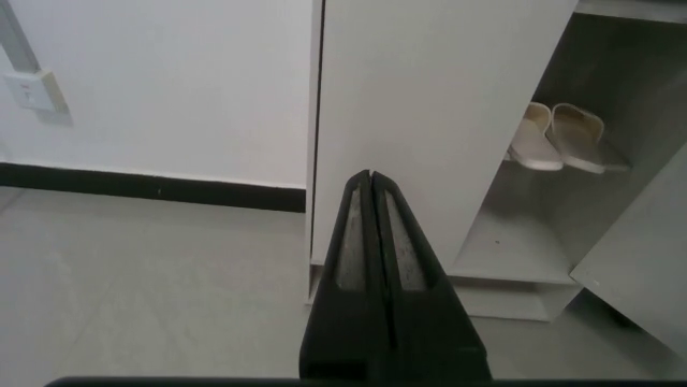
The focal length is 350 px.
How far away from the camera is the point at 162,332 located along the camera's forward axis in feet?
1.94

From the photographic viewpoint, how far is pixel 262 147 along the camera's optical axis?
719 millimetres

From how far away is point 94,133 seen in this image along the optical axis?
2.340ft

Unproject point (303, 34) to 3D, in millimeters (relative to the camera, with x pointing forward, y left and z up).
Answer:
(576, 64, 263)

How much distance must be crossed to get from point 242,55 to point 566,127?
1.755 feet

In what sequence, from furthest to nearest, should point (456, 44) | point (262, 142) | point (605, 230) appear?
point (262, 142)
point (605, 230)
point (456, 44)

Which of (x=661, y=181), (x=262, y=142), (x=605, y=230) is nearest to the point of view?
(x=661, y=181)

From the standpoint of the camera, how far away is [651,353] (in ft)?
2.15

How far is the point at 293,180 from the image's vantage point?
2.516 feet

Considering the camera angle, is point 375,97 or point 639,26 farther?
point 639,26

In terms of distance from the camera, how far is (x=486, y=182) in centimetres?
44.8

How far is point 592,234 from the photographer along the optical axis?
1.864ft

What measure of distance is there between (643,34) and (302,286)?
0.67m

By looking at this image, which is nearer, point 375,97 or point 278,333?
point 375,97

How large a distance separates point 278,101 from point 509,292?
573mm

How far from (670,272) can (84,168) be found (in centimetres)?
105.7

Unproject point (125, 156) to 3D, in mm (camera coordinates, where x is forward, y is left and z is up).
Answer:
(744, 459, 85)

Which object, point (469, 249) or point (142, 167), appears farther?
point (142, 167)

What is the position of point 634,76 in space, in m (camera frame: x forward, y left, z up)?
(0.512, -0.423, 0.173)

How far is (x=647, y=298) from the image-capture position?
509mm

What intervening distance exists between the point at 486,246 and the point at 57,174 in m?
0.91

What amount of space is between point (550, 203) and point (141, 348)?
2.546 ft

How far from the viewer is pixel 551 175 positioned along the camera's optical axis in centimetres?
69.5
